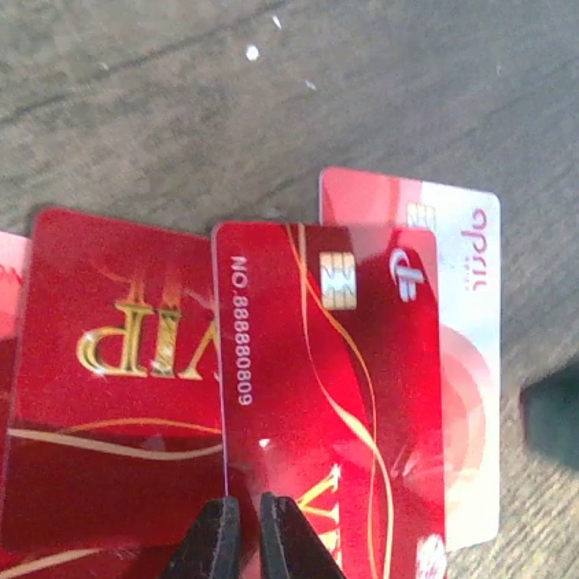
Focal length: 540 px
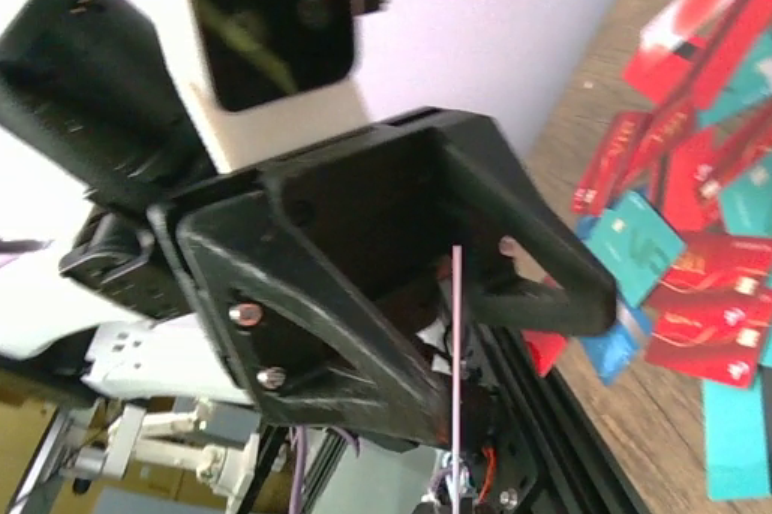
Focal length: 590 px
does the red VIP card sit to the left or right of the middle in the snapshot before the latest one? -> left
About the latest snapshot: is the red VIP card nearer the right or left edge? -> right
